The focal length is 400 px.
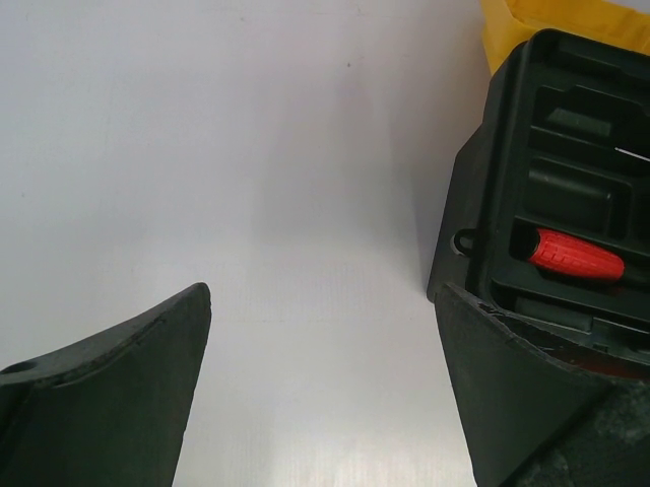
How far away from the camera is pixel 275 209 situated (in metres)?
0.343

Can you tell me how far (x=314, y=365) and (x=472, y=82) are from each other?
30.2cm

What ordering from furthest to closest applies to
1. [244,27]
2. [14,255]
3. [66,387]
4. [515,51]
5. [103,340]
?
[244,27] → [14,255] → [515,51] → [103,340] → [66,387]

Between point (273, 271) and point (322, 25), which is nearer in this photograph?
point (273, 271)

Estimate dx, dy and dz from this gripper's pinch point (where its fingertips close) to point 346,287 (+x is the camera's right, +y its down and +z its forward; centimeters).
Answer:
(1.8, 1.8, 18.5)

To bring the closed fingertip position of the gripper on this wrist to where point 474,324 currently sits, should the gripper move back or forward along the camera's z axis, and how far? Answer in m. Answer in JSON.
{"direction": "back", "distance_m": 0.039}

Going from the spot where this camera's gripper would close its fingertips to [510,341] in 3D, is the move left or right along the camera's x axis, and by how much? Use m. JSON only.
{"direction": "right", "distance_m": 0.044}

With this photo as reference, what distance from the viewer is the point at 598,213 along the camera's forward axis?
0.245 meters

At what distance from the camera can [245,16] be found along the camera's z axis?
37.6cm

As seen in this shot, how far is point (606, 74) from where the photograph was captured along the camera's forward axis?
0.750 ft

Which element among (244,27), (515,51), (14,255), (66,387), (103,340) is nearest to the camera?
(66,387)

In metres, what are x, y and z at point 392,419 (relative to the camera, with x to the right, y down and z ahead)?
(0.052, 0.141, 0.317)

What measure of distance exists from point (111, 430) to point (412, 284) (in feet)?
0.930

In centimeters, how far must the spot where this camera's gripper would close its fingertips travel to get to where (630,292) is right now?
17.8

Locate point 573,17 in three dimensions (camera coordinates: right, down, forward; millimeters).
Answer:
(247, -228, 393)

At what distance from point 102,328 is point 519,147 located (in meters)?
0.328

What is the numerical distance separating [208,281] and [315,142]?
15.4 centimetres

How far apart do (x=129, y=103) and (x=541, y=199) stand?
1.127ft

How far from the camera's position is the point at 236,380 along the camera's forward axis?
1.030 feet

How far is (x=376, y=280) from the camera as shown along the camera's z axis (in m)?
0.337

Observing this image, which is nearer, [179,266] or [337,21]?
[179,266]

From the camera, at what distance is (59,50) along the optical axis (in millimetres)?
357

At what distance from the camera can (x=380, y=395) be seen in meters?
0.320

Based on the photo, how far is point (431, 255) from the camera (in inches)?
13.57

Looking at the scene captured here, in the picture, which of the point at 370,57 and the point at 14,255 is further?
the point at 370,57

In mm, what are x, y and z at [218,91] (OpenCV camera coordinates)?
(-100, -140, 360)

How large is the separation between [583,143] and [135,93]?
35.9cm
